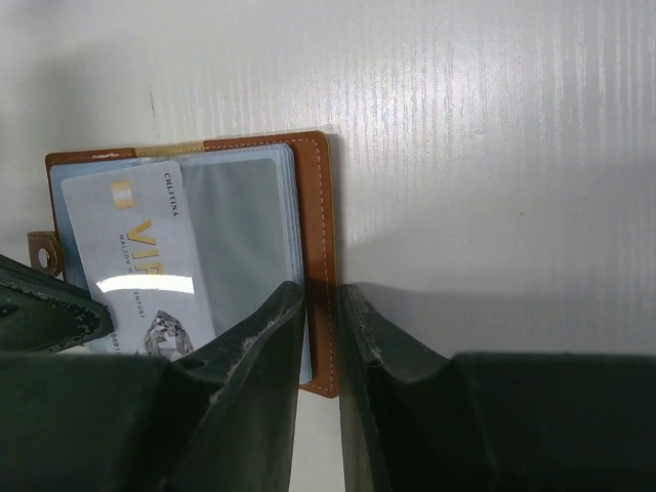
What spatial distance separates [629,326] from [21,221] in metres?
0.30

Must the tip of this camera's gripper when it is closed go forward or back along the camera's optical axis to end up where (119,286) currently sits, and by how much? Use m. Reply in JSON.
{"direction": "forward", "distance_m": 0.029}

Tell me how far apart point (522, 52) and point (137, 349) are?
0.19 meters

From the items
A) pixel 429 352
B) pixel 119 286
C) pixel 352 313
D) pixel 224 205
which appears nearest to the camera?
pixel 429 352

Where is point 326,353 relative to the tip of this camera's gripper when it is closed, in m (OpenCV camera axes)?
(0.001, 0.024, 0.007)

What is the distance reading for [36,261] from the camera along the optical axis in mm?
202

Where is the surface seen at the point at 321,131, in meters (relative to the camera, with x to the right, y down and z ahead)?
(-0.003, -0.042, 0.149)

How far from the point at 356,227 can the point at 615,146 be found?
0.08 meters

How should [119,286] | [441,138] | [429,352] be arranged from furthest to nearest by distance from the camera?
[119,286]
[441,138]
[429,352]

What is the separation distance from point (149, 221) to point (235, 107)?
0.06m

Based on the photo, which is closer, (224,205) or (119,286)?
(224,205)

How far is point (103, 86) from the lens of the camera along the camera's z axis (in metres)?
0.19

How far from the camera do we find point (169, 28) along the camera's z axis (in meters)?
0.17

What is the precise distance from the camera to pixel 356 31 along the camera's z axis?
0.451 feet

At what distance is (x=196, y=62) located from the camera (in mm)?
164

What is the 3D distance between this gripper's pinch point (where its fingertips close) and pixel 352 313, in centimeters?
4.4

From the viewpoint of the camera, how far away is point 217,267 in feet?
0.53

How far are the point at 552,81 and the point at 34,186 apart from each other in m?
0.26

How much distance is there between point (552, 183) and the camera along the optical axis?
123 mm

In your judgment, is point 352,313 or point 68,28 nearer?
point 352,313

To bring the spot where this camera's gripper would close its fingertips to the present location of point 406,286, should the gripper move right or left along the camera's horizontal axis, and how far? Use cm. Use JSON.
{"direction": "right", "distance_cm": 3.1}

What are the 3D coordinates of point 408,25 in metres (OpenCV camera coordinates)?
(0.026, -0.073, 0.131)

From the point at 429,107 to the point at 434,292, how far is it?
64mm

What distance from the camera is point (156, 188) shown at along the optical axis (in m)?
0.16

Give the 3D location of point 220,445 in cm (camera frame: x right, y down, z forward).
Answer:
(-1.4, 2.5, 4.9)

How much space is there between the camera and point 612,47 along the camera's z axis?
0.11 m
